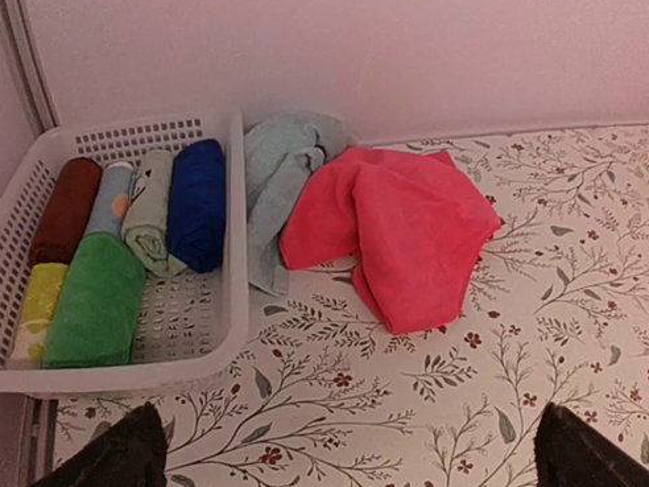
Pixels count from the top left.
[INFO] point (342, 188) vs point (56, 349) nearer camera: point (56, 349)
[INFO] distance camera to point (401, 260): 16 inches
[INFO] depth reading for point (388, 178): 19 inches
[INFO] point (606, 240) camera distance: 19 inches
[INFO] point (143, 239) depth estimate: 17 inches
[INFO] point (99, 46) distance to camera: 18 inches
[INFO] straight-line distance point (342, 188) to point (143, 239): 8 inches
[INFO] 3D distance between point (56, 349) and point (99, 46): 14 inches
